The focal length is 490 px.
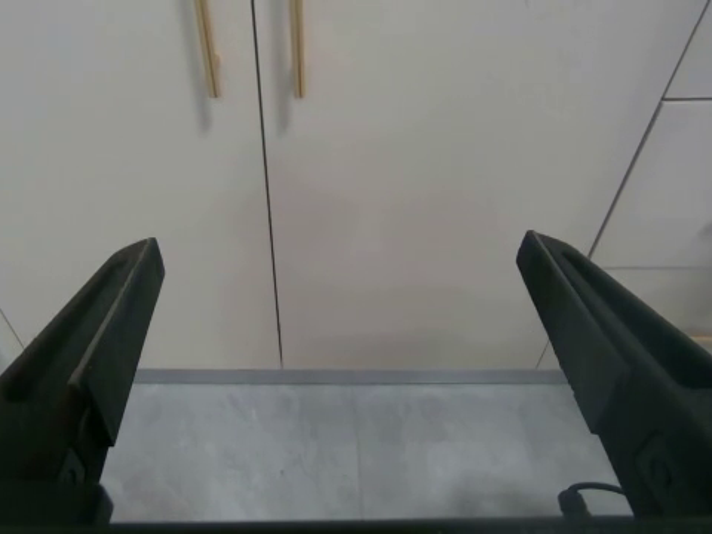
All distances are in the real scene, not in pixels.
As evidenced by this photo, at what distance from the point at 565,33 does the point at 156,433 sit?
2.499 feet

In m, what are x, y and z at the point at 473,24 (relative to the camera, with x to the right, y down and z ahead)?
(0.097, -0.202, 0.413)

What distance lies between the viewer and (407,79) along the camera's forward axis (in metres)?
0.441

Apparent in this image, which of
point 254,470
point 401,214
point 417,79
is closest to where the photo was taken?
point 417,79

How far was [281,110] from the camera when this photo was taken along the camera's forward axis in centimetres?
45.0

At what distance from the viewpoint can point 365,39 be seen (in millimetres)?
414

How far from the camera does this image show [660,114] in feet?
1.588

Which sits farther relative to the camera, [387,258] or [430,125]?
[387,258]

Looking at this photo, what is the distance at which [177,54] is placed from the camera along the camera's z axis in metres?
0.408

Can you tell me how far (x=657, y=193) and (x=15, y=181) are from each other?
685mm

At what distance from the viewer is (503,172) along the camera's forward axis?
0.515 metres

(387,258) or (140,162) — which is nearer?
(140,162)

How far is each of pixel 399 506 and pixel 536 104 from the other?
0.567 metres

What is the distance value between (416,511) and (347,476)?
109 mm

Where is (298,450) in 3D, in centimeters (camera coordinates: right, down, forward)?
(-9.2, 29.0, 75.8)

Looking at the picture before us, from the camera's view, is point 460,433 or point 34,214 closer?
point 34,214

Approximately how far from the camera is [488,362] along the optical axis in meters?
0.735

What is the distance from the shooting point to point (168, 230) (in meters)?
0.535

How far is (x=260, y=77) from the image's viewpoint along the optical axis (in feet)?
1.405

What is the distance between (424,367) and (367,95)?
0.429 metres

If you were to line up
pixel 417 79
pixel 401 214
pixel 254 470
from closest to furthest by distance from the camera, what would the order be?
pixel 417 79
pixel 401 214
pixel 254 470

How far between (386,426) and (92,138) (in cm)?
60.6

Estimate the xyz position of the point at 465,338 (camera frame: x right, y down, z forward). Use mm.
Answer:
(151, 100, 696)
